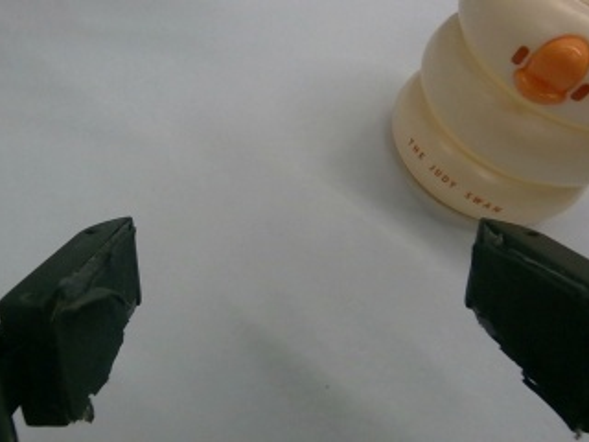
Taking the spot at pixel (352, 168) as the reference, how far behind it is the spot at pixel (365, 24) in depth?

Approx. 7.2 cm

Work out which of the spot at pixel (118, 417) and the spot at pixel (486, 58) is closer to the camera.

The spot at pixel (118, 417)

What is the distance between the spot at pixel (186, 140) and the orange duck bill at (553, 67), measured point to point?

Approx. 15.2 cm

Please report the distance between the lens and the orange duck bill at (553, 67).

Approx. 13.6 cm

